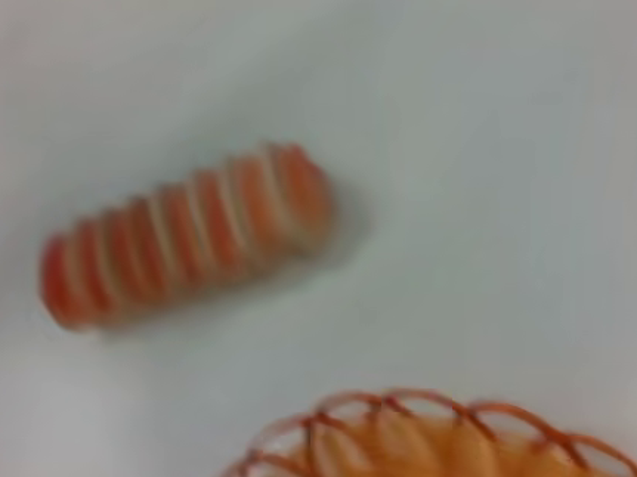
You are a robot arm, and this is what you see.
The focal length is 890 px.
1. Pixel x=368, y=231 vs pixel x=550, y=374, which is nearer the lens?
Pixel x=550, y=374.
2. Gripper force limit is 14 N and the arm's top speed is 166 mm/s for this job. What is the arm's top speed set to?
166 mm/s
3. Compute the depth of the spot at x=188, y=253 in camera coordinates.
40.7 cm.
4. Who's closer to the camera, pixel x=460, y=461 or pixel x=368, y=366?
Pixel x=460, y=461.
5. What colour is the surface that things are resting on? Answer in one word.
White
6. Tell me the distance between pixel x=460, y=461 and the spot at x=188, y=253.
15.5 cm.
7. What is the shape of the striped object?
A short cylinder with rounded ends
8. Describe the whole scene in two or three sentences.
A blurry red-orange object with pale bands across it lies on a plain, light surface. At the bottom edge, part of a basket with a looped, reddish-brown rim is visible, with something yellow-orange inside it.
